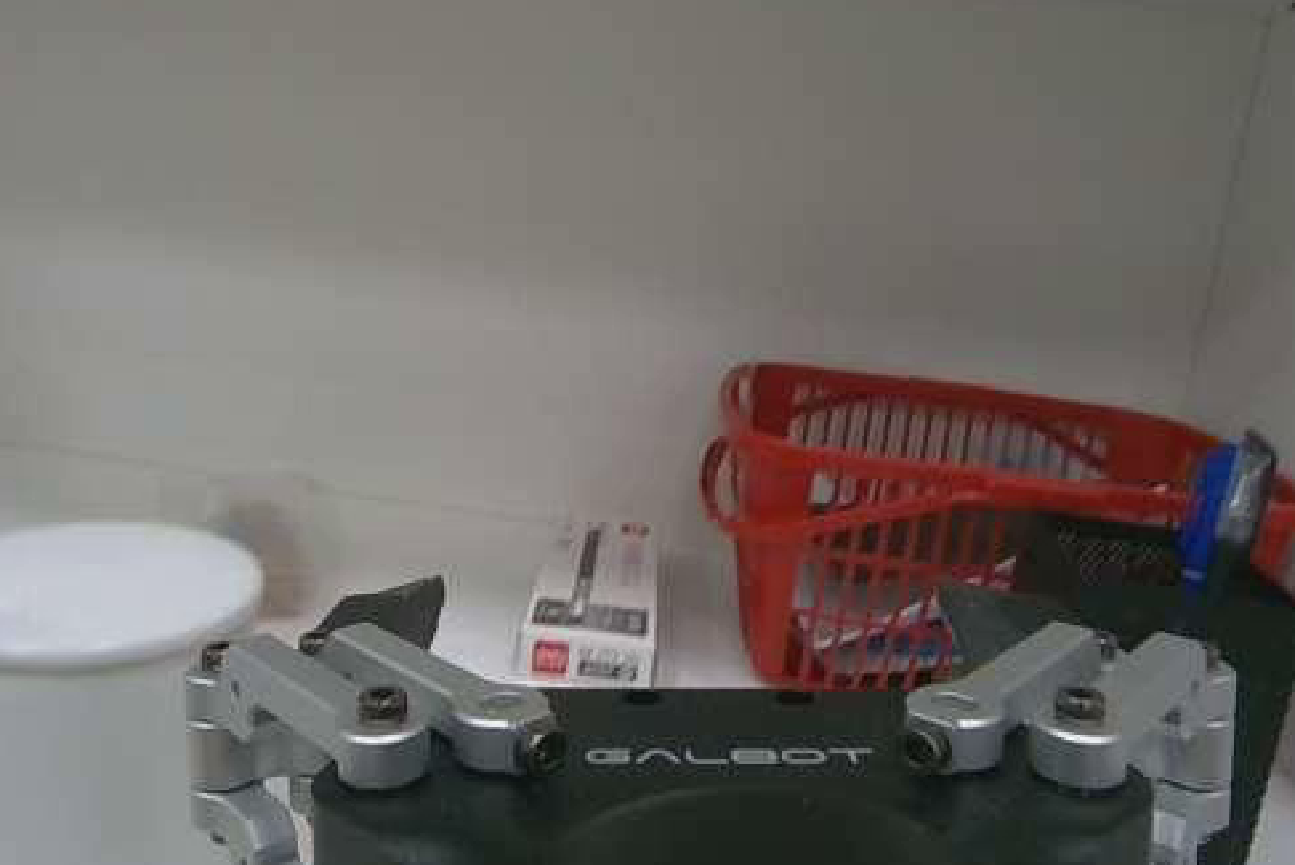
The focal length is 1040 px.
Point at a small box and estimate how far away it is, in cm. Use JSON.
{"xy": [594, 605], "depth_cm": 46.4}
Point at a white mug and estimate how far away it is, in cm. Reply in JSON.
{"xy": [73, 735], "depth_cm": 24.3}
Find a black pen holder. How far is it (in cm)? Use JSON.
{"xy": [1253, 677], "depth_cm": 32.3}
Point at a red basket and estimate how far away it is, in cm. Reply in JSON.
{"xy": [974, 515], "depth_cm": 40.9}
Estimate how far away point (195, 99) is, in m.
0.593
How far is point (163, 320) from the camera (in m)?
0.619
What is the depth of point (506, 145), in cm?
58.1
